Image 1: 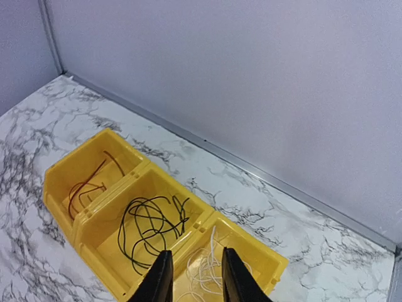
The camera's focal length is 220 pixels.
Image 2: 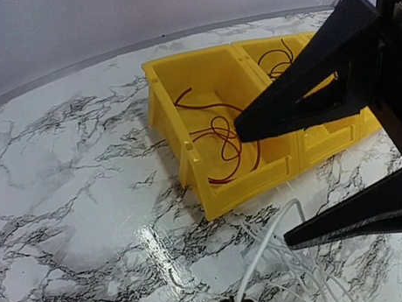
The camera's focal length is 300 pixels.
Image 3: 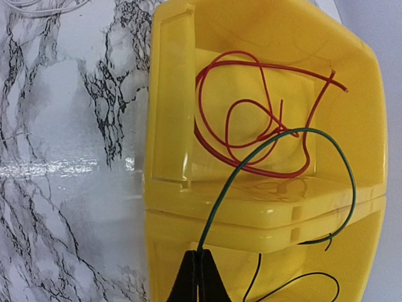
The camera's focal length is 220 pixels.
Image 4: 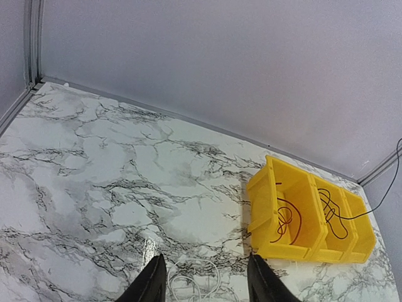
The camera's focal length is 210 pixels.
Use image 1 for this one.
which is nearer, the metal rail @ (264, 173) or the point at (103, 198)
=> The point at (103, 198) sits closer.
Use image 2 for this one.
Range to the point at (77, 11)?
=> 36.5 cm or so.
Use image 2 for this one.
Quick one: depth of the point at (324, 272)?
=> Looks like 29.0 cm.
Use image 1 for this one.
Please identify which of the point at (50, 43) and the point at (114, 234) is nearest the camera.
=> The point at (114, 234) is in front.
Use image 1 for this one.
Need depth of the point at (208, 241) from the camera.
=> It's about 30.8 cm away.
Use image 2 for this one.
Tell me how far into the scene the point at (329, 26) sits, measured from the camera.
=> 10.8 cm.
